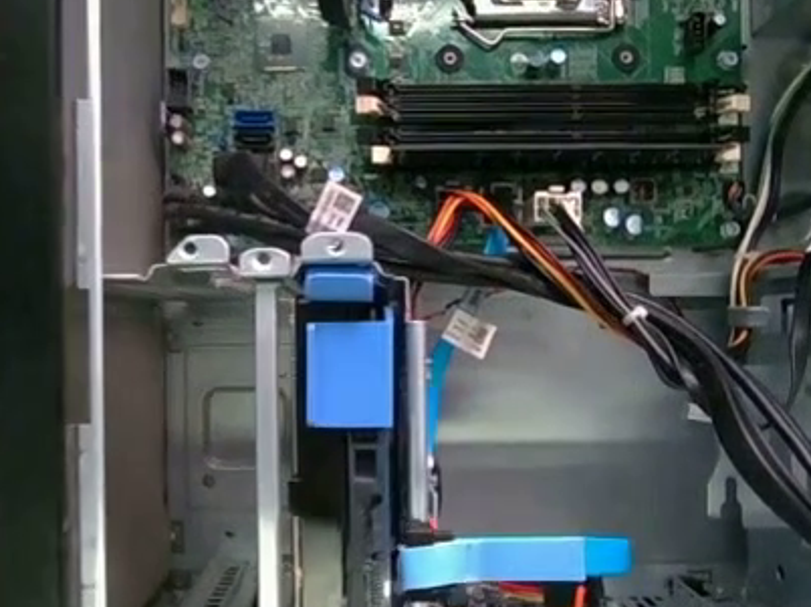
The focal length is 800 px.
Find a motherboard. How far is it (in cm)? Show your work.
Location: (406, 19)
Edges: (168, 43), (741, 43)
Size in pixels = 741 - 168 = 573 px
Actual size ≈ 24.3 cm
Depth = focal length * actual size / size in pixels = 800 * 24.3 / 573 = 33.9 cm
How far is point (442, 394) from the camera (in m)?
0.352
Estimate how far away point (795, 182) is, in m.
0.343
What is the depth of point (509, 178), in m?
0.331
